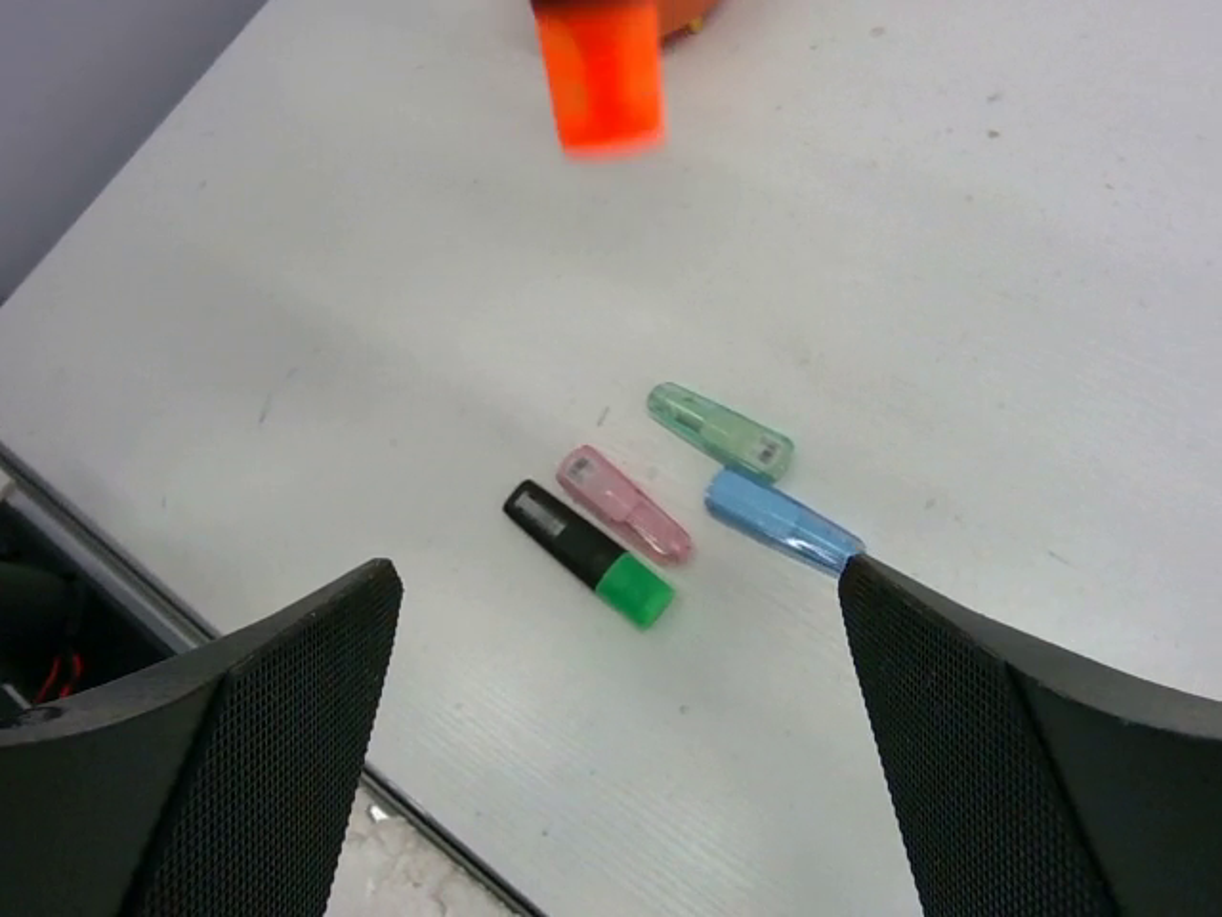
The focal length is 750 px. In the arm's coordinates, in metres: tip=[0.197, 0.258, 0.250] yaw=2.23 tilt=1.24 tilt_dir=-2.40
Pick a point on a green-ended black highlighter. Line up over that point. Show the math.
Green-ended black highlighter: pixel (590, 553)
Spot straight below the gripper: (732, 674)
Error right in the picture ≈ -0.067 m
Error up in the picture ≈ 0.060 m
Picture right, in the arm's axes = (cos(yaw), sin(yaw)) = (cos(2.23), sin(2.23)) = (-0.612, 0.790)
Picture up, in the arm's axes = (-sin(yaw), cos(yaw)) = (-0.790, -0.612)
Move = error right · picture right + error up · picture up = -0.067 · (-0.612, 0.790) + 0.060 · (-0.790, -0.612) = (-0.006, -0.090) m
New position = tip + move = (0.197, 0.258) + (-0.006, -0.090) = (0.191, 0.168) m
Length of the move = √((-0.006)² + (-0.090)²) = 0.090 m
Lined up to begin with (within 0.02 m)? 0.090 ≥ 0.02, so no
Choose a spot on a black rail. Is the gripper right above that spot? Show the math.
Black rail: pixel (136, 574)
Spot straight below the gripper: (732, 674)
Error right in the picture ≈ -0.358 m
Error up in the picture ≈ 0.064 m
Picture right, in the arm's axes = (cos(yaw), sin(yaw)) = (cos(2.23), sin(2.23)) = (-0.612, 0.790)
Picture up, in the arm's axes = (-sin(yaw), cos(yaw)) = (-0.790, -0.612)
Move = error right · picture right + error up · picture up = -0.358 · (-0.612, 0.790) + 0.064 · (-0.790, -0.612) = (0.169, -0.322) m
New position = tip + move = (0.197, 0.258) + (0.169, -0.322) = (0.366, -0.064) m
Length of the move = √(0.169² + (-0.322)²) = 0.364 m
Lined up (within 0.02 m)? 0.364 ≥ 0.02, so no
